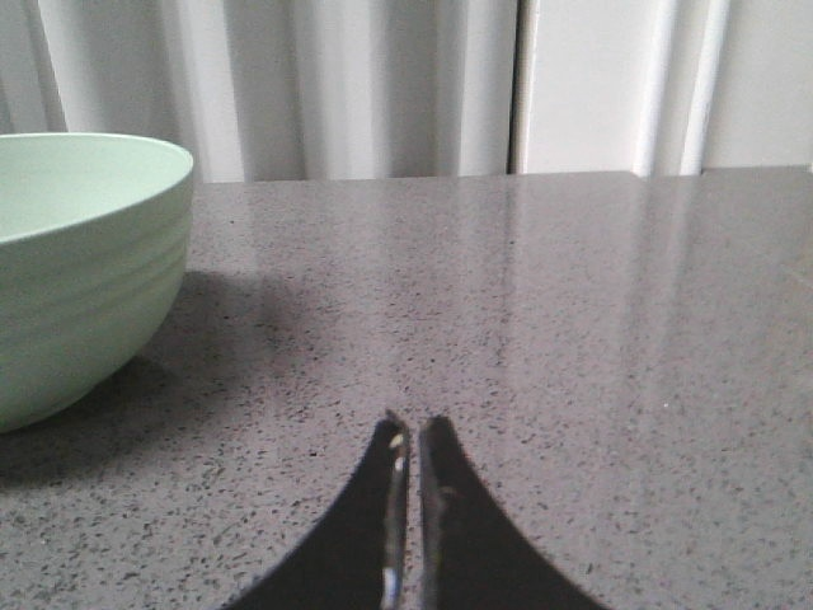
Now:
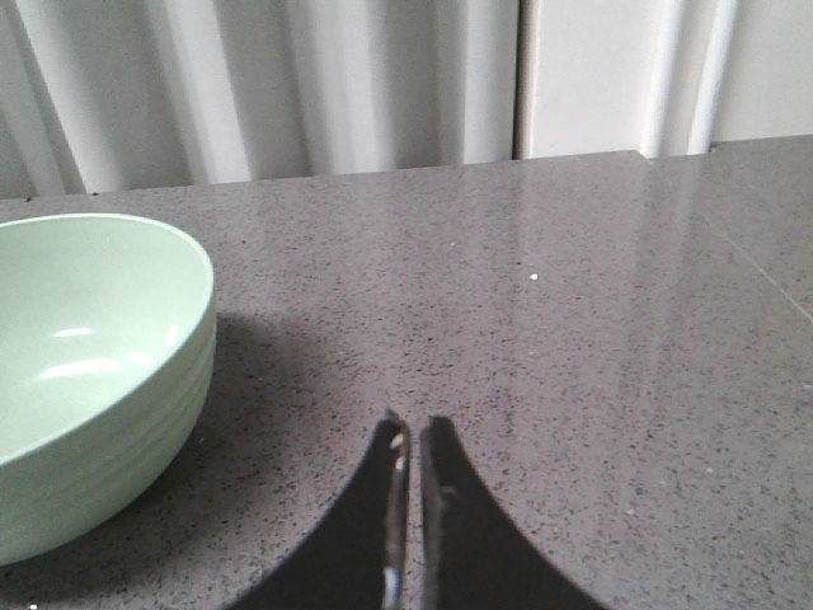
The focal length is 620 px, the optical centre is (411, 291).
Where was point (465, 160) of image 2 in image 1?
[460, 173]
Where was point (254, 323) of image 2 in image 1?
[235, 279]
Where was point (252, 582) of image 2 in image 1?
[206, 478]
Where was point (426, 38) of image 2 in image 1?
[426, 50]
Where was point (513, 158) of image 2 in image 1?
[508, 173]
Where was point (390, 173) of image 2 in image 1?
[385, 180]
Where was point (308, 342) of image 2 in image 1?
[290, 294]
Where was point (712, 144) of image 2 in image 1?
[703, 168]
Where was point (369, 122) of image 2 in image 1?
[366, 128]
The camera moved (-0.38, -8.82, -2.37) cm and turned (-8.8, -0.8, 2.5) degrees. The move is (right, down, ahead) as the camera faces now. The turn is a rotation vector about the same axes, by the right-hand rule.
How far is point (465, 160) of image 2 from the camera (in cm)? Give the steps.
Same point in image 1: (460, 173)
Lens distortion: small
Corrected for the turn = (460, 173) rotated by (8.8, 0.8, -2.5) degrees = (463, 68)
Shift in y = 68 − 160 = -92 px
Pixels from centre = 68 − 291 = -223 px
Depth = (focal length × move down − pixels from centre × move ahead) / shift = (620 × (-8.82) − (-223) × (-2.37)) / (-92) = (-5468.4 − 528.51) / (-92) = -5996.91 / (-92) = 65.2 cm
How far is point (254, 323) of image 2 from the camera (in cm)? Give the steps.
Same point in image 1: (235, 279)
Lens distortion: small
Corrected for the turn = (235, 279) rotated by (8.8, 0.8, -2.5) degrees = (239, 191)
Shift in y = 191 − 323 = -132 px
Pixels from centre = 191 − 291 = -100 px
Depth = (focal length × move down − pixels from centre × move ahead) / shift = (620 × (-8.82) − (-100) × (-2.37)) / (-132) = (-5468.4 − 237) / (-132) = -5705.4 / (-132) = 43.2 cm
